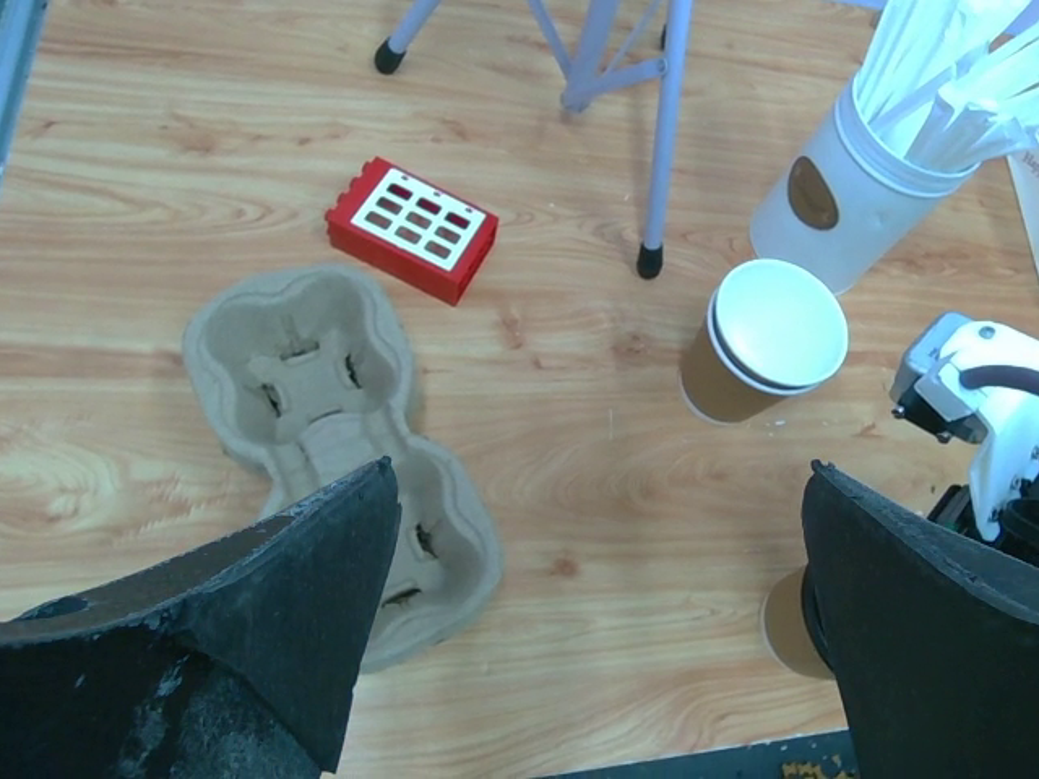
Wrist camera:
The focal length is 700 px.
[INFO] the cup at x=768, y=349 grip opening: 11.2 cm.
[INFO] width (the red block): 6.8 cm.
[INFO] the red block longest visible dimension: 10.3 cm.
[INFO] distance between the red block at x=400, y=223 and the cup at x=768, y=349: 25.7 cm.
